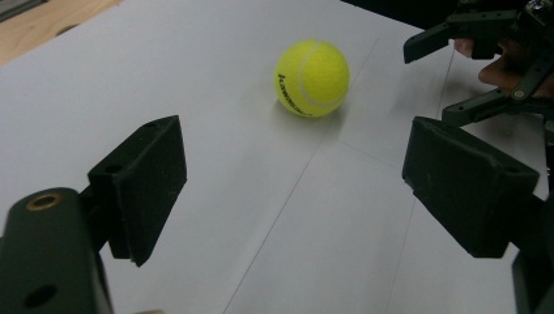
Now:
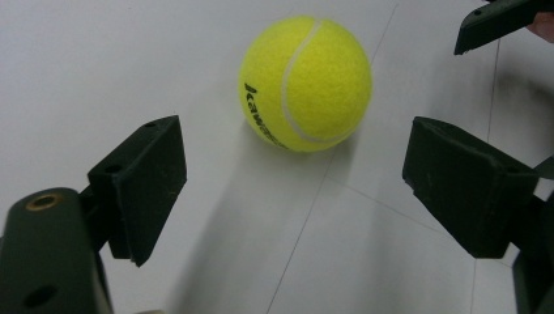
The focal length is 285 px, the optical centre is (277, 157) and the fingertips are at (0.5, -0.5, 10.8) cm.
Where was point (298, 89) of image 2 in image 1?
[307, 74]
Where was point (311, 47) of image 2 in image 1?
[314, 53]
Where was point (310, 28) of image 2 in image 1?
[314, 44]
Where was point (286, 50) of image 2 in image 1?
[301, 54]
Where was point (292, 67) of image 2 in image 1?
[304, 63]
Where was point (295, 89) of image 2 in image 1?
[305, 74]
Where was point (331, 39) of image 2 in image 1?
[324, 50]
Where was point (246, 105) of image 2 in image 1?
[278, 86]
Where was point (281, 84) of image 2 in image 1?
[298, 71]
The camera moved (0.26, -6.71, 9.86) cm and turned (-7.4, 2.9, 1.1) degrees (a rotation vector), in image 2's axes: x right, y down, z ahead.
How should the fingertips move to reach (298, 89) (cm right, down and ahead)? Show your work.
In image 1: (307, 74)
Lens distortion: small
With the camera's turn undone = (307, 74) rotated by (7.4, -2.9, -1.1) degrees = (292, 32)
Parallax in y = 32 - 89 = -57 px
Pixels from centre = 32 - 157 = -125 px
Depth = (focal length * move down - pixels from centre * move ahead) / parallax = (285 * (-6.71) - (-125) * 9.86) / (-57) = (-1912.35 - (-1232.5)) / (-57) = -679.85 / (-57) = 11.9 cm
Right of the camera = (x - centre x) * depth / focal length = (298 - 277) * 11.9 / 285 = 0.9 cm
Down from the camera = (y - centre y) * depth / focal length = (89 - 157) * 11.9 / 285 = -2.8 cm
Offset = (right, down, depth) - fingertips = (0.9, -2.8, 11.9) - (0.5, -0.5, 10.8) = (0.4, -2.3, 1.1) cm
If I closed now, would that point be between the fingertips? no
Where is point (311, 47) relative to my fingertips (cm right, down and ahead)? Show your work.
In image 1: (314, 53)
Lens distortion: small
With the camera's turn undone = (314, 53) rotated by (7.4, -2.9, -1.1) degrees = (299, 9)
Parallax in y = 9 - 47 = -38 px
Pixels from centre = 9 - 157 = -148 px
Depth = (focal length * move down - pixels from centre * move ahead) / parallax = (285 * (-6.71) - (-148) * 9.86) / (-38) = (-1912.35 - (-1459.28)) / (-38) = -453.07 / (-38) = 11.9 cm
Right of the camera = (x - centre x) * depth / focal length = (311 - 277) * 11.9 / 285 = 1.4 cm
Down from the camera = (y - centre y) * depth / focal length = (47 - 157) * 11.9 / 285 = -4.6 cm
Offset = (right, down, depth) - fingertips = (1.4, -4.6, 11.9) - (0.5, -0.5, 10.8) = (0.9, -4.1, 1.1) cm
If I closed now, would that point be between the fingertips? no
